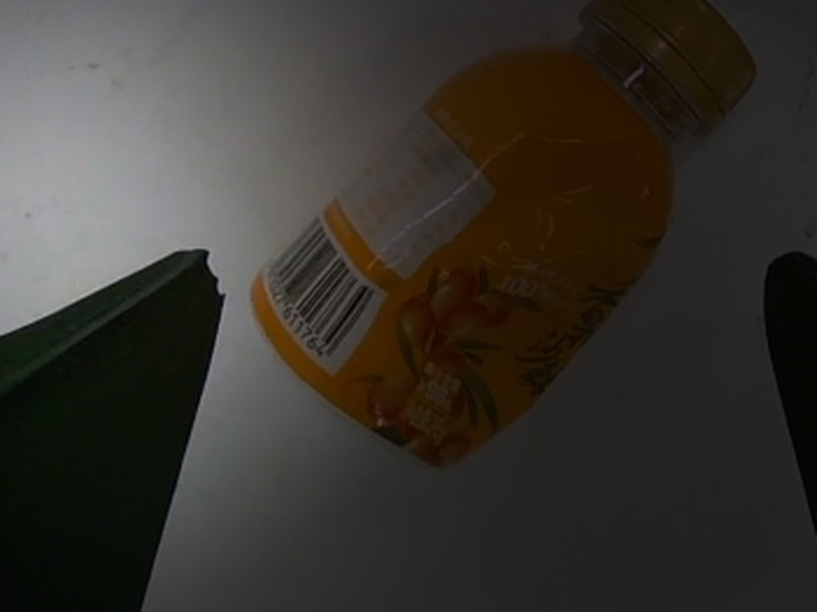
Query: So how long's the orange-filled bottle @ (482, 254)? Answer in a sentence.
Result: I make the orange-filled bottle @ (482, 254) about 0.113 m.
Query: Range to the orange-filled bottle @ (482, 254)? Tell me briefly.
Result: Roughly 0.185 m from the viewpoint.
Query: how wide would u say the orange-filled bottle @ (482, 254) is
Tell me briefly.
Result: About 0.059 m, judging by the image.
